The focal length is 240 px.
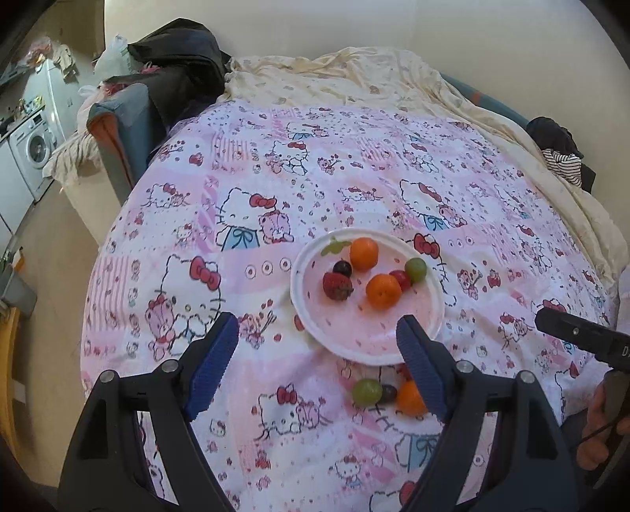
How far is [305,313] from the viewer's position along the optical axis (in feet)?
0.834

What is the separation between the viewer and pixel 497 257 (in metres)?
0.340

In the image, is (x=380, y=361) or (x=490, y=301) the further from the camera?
(x=490, y=301)

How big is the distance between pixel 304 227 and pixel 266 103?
0.653 m

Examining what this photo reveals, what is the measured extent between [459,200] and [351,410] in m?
0.443

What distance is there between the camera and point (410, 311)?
29.3 cm

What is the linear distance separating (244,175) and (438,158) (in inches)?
19.02

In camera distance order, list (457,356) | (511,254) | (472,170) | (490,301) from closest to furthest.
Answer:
(457,356), (490,301), (511,254), (472,170)

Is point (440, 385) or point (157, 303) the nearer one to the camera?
point (440, 385)

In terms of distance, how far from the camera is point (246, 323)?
0.267 m

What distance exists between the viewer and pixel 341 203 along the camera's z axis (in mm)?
392

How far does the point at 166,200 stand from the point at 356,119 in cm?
59.9

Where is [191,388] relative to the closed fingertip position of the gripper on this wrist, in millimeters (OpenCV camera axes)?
(-40, 9, -69)

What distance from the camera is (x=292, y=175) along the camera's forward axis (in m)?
0.430

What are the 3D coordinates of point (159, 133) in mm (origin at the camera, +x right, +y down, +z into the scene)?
(-356, -270, 415)

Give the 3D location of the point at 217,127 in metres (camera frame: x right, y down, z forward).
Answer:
(-0.223, -0.283, 0.461)

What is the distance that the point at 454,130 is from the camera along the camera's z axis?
74.9 cm

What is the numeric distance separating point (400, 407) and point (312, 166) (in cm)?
43.2

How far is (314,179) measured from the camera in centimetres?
43.5

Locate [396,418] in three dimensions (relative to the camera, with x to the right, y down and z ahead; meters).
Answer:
(0.082, 0.171, 0.198)

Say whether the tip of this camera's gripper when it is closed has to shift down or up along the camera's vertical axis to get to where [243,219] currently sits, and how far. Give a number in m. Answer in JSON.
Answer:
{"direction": "up", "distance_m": 0.083}

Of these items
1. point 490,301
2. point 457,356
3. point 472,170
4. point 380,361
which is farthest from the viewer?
point 472,170

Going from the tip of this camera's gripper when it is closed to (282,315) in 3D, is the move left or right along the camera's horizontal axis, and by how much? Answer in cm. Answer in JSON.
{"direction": "left", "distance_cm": 3.8}

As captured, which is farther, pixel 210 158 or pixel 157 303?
pixel 210 158

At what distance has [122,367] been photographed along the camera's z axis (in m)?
0.178

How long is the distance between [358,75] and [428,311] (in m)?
1.262

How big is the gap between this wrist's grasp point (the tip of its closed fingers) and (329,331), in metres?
0.142
